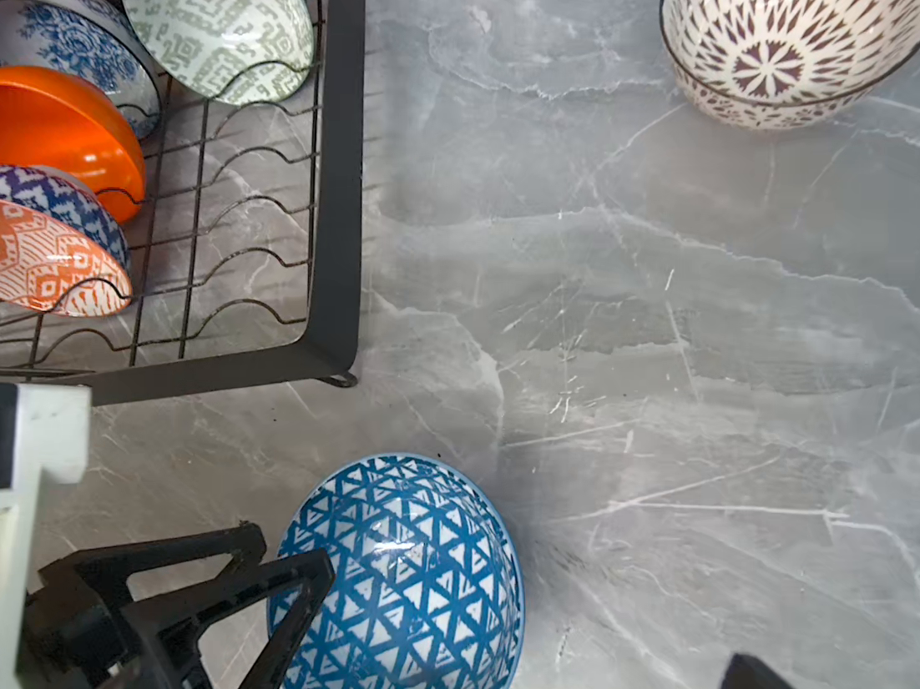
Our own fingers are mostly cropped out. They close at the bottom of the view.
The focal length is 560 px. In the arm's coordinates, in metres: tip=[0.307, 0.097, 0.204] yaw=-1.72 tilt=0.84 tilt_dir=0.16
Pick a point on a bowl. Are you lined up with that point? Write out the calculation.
Bowl: pixel (402, 670)
Spot straight below the gripper: (564, 607)
Gap right in the image ≈ -0.074 m
Gap up in the image ≈ -0.025 m
Image right, in the arm's axes = (cos(yaw), sin(yaw)) = (cos(-1.72), sin(-1.72)) = (-0.149, -0.989)
Image up, in the arm's axes = (-sin(yaw), cos(yaw)) = (0.989, -0.149)
Move = gap right × image right + gap up × image up = -0.074 × (-0.149, -0.989) + (-0.025) × (0.989, -0.149) = (-0.014, 0.077) m
Goal = tip + move = (0.307, 0.097) + (-0.014, 0.077) = (0.293, 0.174) m
Distance to move = √((-0.014)² + 0.077²) = 0.078 m
Lined up (within 0.02 m)? 0.078 ≥ 0.02, so no
